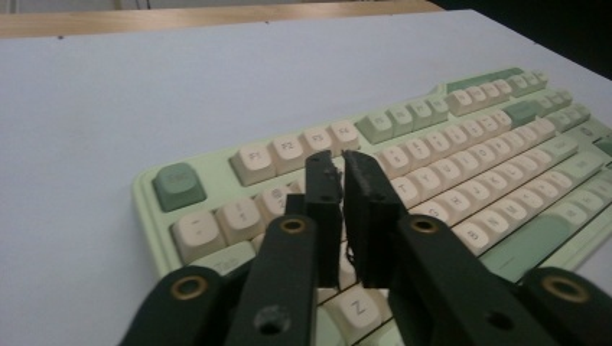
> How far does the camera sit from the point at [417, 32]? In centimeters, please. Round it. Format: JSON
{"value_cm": 42}
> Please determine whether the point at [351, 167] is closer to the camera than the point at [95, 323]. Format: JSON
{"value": true}
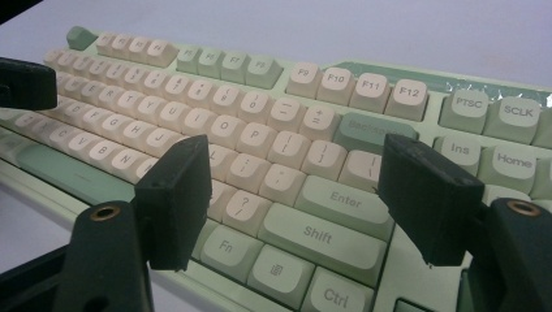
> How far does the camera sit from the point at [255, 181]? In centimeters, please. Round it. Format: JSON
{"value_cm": 13}
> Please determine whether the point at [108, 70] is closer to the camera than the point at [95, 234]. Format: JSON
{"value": false}
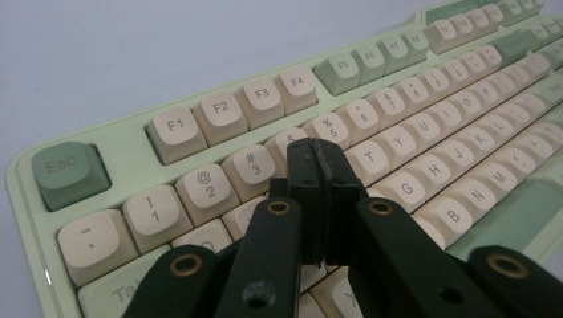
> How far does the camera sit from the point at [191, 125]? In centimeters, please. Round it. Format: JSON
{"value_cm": 11}
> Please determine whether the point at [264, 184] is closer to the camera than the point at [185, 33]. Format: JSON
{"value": true}
